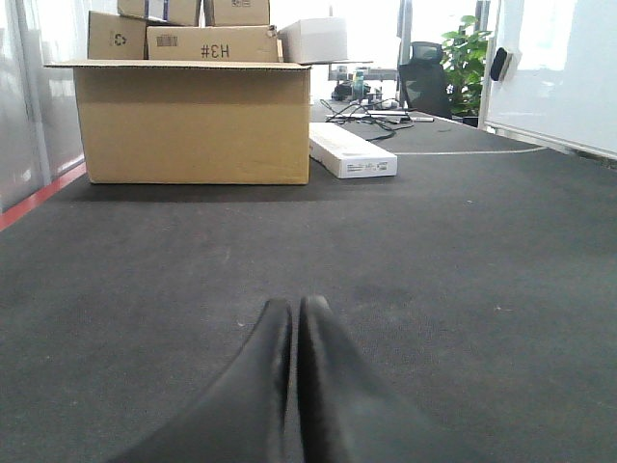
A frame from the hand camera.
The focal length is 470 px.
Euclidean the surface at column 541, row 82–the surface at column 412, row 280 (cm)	121.7
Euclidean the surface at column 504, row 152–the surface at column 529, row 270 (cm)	85.4
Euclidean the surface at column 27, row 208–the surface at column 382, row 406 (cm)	93.6
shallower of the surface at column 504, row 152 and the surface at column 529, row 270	surface at column 529, row 270
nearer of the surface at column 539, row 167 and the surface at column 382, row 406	surface at column 382, row 406
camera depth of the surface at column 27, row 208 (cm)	86.1
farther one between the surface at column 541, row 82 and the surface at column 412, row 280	surface at column 541, row 82
